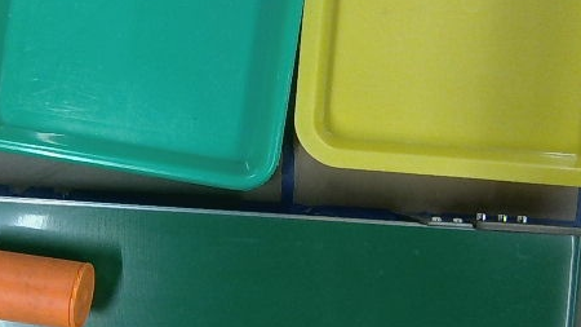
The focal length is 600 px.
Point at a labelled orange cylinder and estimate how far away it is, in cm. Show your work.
Pixel: (0, 284)
Edge pixels: (19, 320), (28, 255)
Apparent span = √((28 - 19)² + (320 - 255)²) = 66 px
True span ≈ 4.4 cm
Depth = focal length · true span / apparent span = 600 · 4.4 / 66 = 40.0 cm
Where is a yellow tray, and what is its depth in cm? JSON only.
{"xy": [477, 43], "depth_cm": 46.9}
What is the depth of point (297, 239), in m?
0.417
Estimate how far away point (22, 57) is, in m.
0.478
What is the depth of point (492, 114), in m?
0.472
